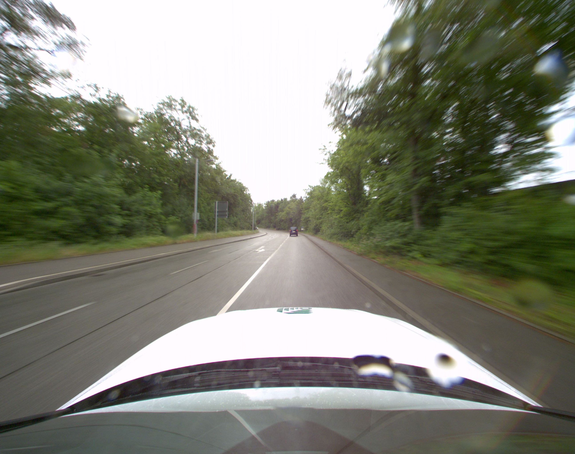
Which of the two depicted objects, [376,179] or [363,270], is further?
[376,179]

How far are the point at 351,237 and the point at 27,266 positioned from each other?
17074 mm

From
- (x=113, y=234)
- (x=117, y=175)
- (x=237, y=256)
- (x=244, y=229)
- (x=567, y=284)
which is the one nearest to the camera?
(x=567, y=284)

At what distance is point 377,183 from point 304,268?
27.7 ft

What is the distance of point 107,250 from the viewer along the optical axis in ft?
39.2

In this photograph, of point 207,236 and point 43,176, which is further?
point 207,236

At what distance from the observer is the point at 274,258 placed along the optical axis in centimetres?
1071

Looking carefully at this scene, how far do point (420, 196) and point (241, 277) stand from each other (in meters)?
7.73

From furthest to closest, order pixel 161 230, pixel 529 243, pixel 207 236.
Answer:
pixel 207 236
pixel 161 230
pixel 529 243

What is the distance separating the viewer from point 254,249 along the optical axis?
52.7ft

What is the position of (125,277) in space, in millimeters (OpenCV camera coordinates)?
(-5134, 1591, 6647)

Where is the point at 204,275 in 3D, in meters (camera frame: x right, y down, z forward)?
(-2.77, 1.58, 6.85)

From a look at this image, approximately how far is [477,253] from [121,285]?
944 centimetres

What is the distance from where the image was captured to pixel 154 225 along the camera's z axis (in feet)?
61.9

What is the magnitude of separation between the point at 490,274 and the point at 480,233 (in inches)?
49.8

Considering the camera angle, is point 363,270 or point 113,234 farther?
point 113,234

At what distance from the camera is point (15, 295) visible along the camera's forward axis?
503 centimetres

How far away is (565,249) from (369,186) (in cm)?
1331

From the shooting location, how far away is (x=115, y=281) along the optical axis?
6.24 metres

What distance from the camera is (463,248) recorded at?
5617mm

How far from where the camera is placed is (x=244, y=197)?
5945 cm

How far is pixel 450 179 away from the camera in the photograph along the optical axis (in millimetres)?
8398

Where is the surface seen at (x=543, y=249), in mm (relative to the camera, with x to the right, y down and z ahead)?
(5359, 506, 4577)
